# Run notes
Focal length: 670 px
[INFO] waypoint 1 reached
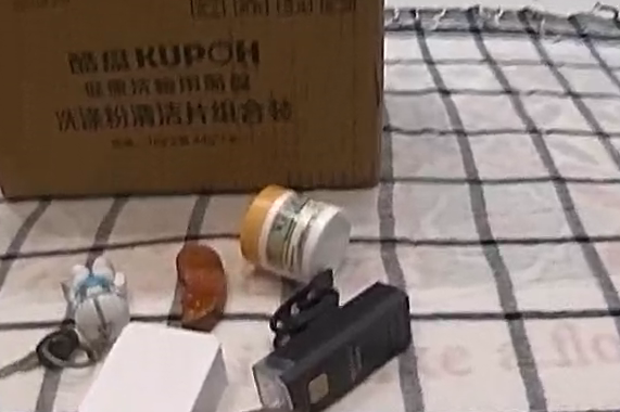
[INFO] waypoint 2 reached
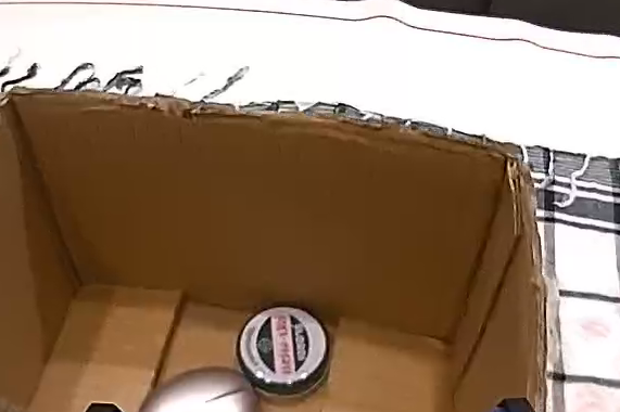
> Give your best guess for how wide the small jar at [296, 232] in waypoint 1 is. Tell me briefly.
In reality, the small jar at [296, 232] in waypoint 1 is 5.2cm wide.
